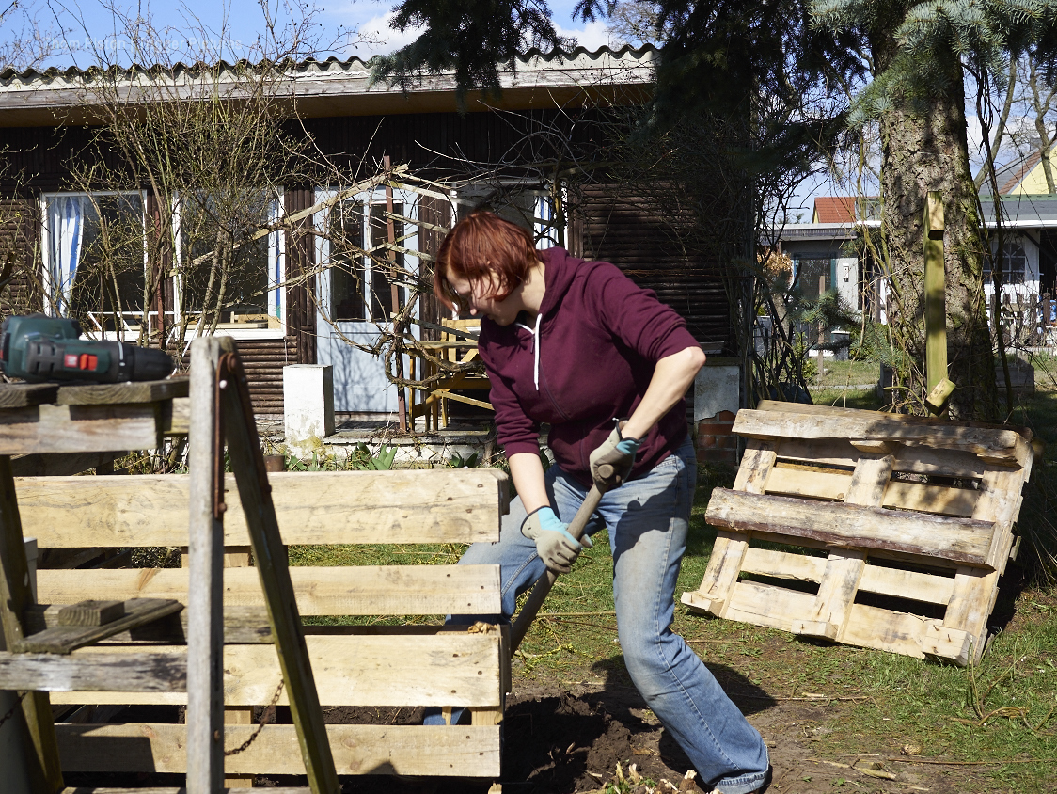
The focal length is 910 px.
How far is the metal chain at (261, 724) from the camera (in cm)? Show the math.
Endpoints: (283, 682), (225, 756)
True span ≈ 26.6 cm
Span in pixels = sqrt((283 - 225)^2 + (756 - 682)^2) = 94 px
Distance = focal length * true span / span in pixels = 910 * 26.6 / 94 = 257.5 cm
